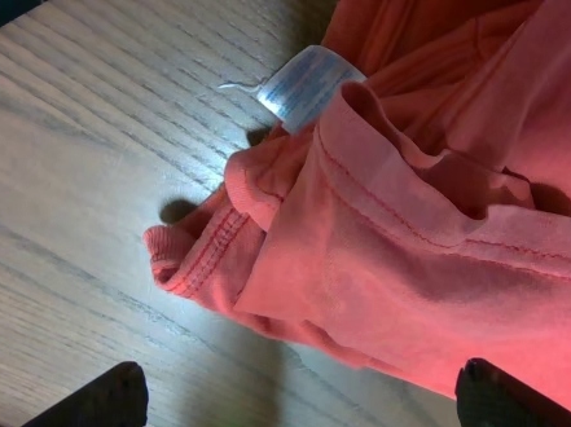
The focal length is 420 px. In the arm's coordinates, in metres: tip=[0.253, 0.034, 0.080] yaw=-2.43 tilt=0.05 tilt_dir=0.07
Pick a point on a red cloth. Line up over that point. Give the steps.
Red cloth: pixel (473, 221)
Spot straight below the gripper: (305, 273)
Offset right in the picture: about 0.045 m
Offset up in the picture: about 0.027 m
Picture right, in the arm's axes = (cos(yaw), sin(yaw)) = (cos(-2.43), sin(-2.43)) = (-0.757, -0.653)
Picture up, in the arm's axes = (-sin(yaw), cos(yaw)) = (0.653, -0.757)
Move = offset right * picture right + offset up * picture up = 0.045 * (-0.757, -0.653) + 0.027 * (0.653, -0.757) = (-0.016, -0.050) m
Target = tip + move = (0.253, 0.034) + (-0.016, -0.050) = (0.237, -0.016) m
Length of the move = sqrt((-0.016)^2 + (-0.050)^2) = 0.052 m
Lined up before moving (within 0.02 m)? 0.052 >= 0.02, so no
